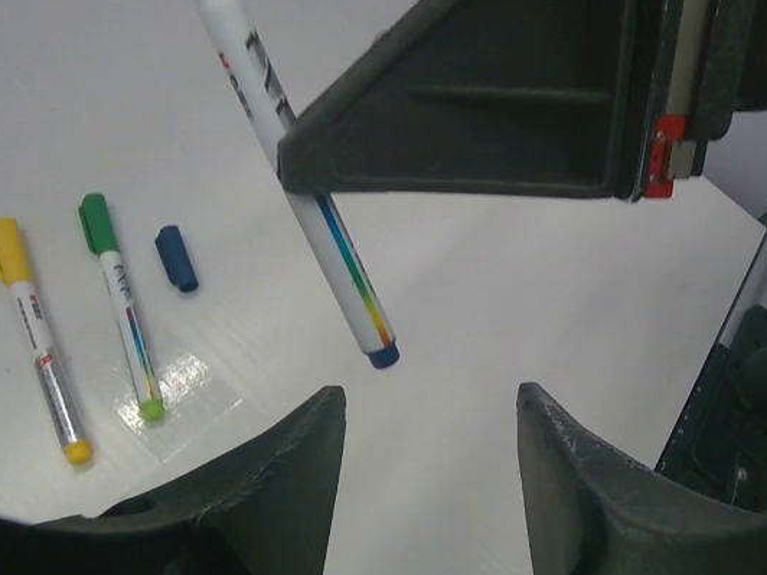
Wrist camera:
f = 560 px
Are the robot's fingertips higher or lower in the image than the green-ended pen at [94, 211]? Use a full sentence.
In the image, the robot's fingertips appear lower than the green-ended pen at [94, 211].
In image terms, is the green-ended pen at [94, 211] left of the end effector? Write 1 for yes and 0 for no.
1
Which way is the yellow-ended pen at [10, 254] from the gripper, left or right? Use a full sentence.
The yellow-ended pen at [10, 254] is positioned to the gripper's left.
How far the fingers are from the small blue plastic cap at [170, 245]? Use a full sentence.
Measured at the fingertips, my distance to the small blue plastic cap at [170, 245] is 24.0 cm.
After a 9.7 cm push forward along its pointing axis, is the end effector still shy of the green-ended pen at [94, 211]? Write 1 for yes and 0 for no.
1
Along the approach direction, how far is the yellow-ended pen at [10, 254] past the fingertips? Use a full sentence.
Projected onto the approach axis, the distance from the fingertips to the yellow-ended pen at [10, 254] comes to 12.8 cm.
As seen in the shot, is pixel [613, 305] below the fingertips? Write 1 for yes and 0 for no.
0.
